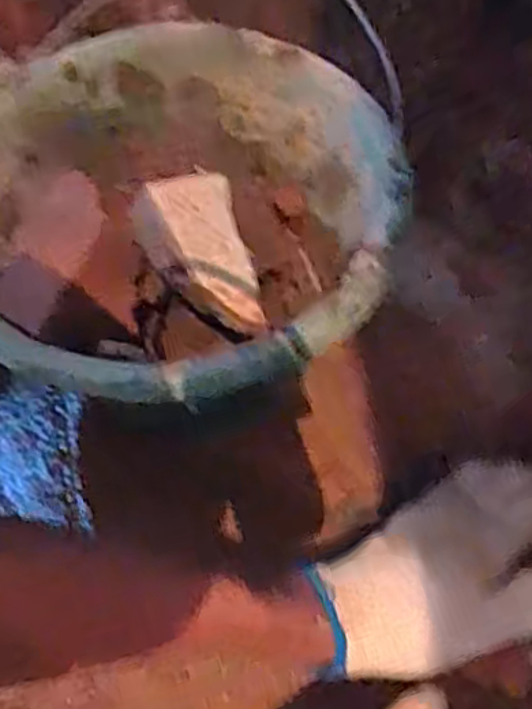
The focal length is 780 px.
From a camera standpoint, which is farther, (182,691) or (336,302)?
(182,691)

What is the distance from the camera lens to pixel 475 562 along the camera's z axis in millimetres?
397

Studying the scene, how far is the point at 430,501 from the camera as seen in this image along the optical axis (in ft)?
1.446

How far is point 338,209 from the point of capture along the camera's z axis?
20.40 inches

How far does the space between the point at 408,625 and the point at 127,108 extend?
1.207ft

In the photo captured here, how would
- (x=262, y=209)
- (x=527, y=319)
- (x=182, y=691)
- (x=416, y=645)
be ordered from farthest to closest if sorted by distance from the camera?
(x=527, y=319), (x=262, y=209), (x=182, y=691), (x=416, y=645)

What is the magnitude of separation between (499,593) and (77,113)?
0.391 meters

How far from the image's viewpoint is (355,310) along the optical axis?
41.5cm

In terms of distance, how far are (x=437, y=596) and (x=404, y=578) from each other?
1.9 centimetres

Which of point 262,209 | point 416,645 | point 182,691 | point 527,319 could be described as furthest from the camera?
point 527,319

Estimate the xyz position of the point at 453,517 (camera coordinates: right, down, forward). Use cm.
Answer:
(10.4, 9.0, 42.1)

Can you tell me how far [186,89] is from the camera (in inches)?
21.00

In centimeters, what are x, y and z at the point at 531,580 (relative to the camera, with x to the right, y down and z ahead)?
(13.7, 11.6, 38.4)

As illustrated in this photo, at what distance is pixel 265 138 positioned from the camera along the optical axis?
0.552m

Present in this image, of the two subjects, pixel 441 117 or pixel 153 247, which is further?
pixel 441 117

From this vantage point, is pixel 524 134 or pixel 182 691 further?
pixel 524 134

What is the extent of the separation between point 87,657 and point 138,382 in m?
0.134

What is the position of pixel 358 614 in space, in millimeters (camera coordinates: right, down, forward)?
(47, 133, 385)

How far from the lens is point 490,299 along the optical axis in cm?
62.8

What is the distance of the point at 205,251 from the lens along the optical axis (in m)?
0.406

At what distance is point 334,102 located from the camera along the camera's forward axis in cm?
51.7

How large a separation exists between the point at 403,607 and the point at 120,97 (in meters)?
0.363

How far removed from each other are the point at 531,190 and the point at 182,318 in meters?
0.309
